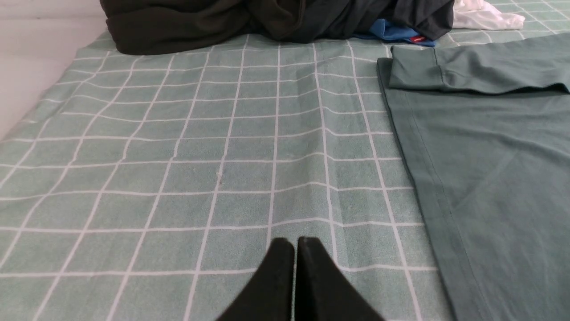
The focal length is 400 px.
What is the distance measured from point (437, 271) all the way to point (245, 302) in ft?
0.719

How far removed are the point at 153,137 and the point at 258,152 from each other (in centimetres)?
11.0

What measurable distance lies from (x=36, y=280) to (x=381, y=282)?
0.231 meters

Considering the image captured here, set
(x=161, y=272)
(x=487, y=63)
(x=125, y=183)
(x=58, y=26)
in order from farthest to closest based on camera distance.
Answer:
(x=58, y=26)
(x=487, y=63)
(x=125, y=183)
(x=161, y=272)

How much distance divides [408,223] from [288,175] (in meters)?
0.106

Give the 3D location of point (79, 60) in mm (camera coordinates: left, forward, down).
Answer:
(286, 554, -144)

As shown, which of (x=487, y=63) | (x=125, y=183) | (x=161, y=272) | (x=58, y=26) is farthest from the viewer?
(x=58, y=26)

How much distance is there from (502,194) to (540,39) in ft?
1.090

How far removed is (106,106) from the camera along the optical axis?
17.78 inches

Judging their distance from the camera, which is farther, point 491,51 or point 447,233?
point 491,51

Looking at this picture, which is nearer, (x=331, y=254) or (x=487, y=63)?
(x=331, y=254)

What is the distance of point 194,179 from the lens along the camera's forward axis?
0.349 m

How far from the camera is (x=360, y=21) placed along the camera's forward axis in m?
0.550

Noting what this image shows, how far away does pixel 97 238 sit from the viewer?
30.1 centimetres

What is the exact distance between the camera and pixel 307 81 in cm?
47.4

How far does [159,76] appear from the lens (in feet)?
1.660

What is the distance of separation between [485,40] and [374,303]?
0.445m

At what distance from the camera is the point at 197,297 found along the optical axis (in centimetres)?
25.9

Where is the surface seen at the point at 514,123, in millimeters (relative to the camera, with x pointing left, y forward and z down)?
(-219, 392, -41)

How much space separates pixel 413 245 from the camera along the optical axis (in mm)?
284

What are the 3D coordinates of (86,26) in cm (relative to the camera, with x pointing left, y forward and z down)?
(35.5, 71.5, -24.7)

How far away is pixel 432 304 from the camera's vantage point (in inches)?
9.77
